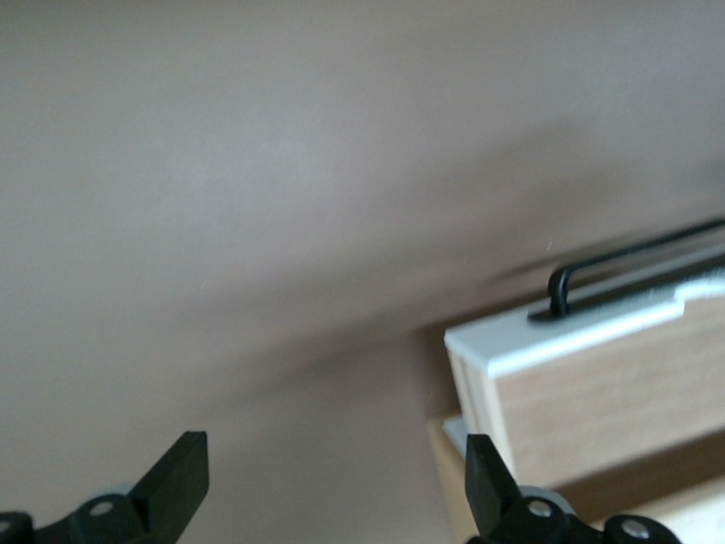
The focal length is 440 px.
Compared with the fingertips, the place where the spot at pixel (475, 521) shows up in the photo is lower.
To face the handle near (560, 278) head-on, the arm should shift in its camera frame up.
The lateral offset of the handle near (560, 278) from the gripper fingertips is 15 cm to the right.
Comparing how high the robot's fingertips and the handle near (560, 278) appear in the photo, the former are lower.
